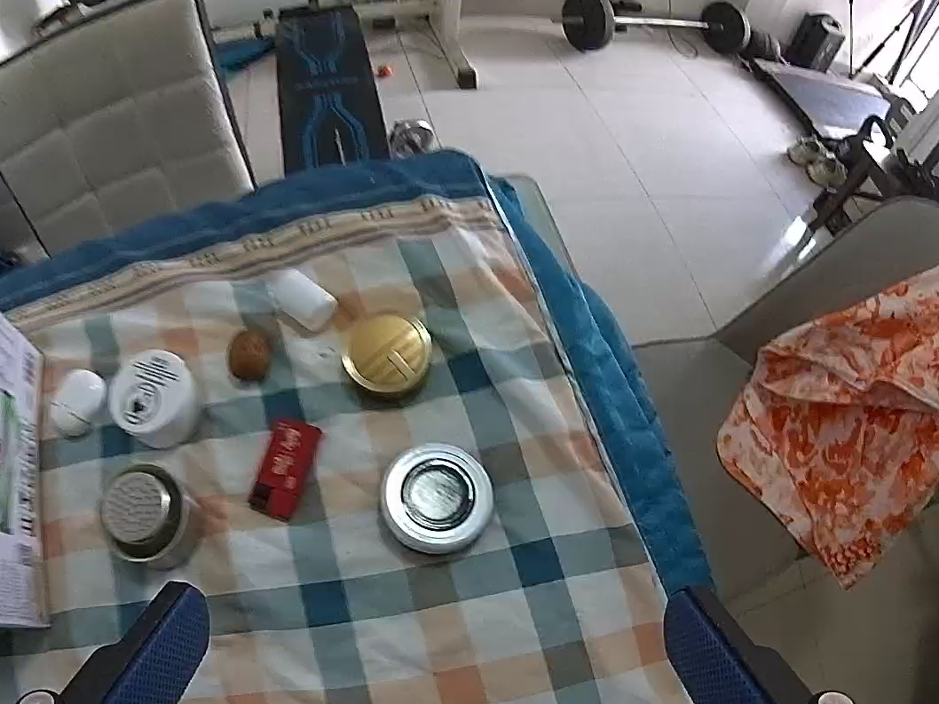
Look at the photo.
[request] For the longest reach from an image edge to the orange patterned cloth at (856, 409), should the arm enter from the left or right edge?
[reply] Left
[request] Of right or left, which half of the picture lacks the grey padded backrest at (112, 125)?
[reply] Right
